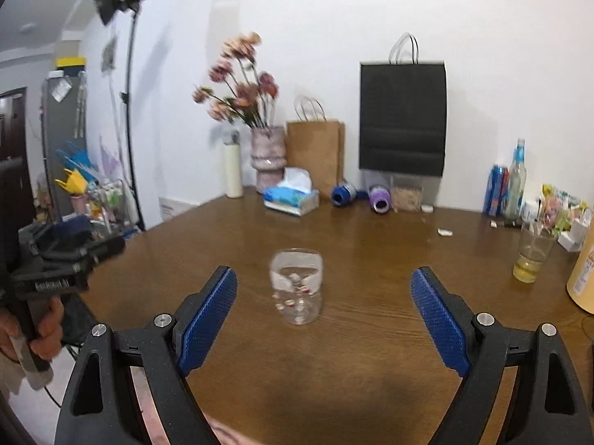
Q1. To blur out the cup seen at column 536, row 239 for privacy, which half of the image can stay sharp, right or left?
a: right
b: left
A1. b

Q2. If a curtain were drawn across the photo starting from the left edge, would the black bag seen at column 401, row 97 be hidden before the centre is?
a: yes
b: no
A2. b

